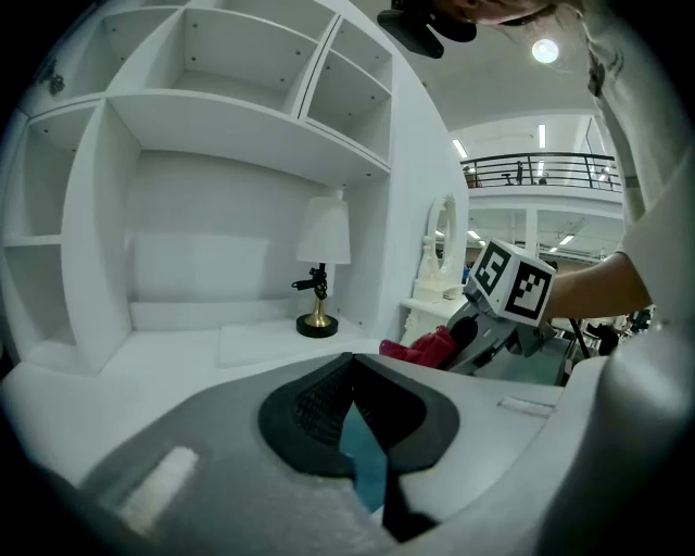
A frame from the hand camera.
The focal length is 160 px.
- Is the point at <480, 180> less than 150 centimeters away from where the picture was taken? (Y/N)
- N
- Find the distance between the point at <439, 363> and the camera. In cm, please.
- about 18.6 centimeters
- depth of the point at <277, 317>
In cm, please.
- about 51.6 centimeters
- what is distance of the point at <421, 176> to the camera
In cm, please.
- about 97.2 centimeters
- The point at <418, 198> and the point at <235, 223>: which one is nearer to the camera?
- the point at <235, 223>
- how far away is the point at <439, 363> from the point at <235, 223>
In cm, please.
- about 58.7 centimeters
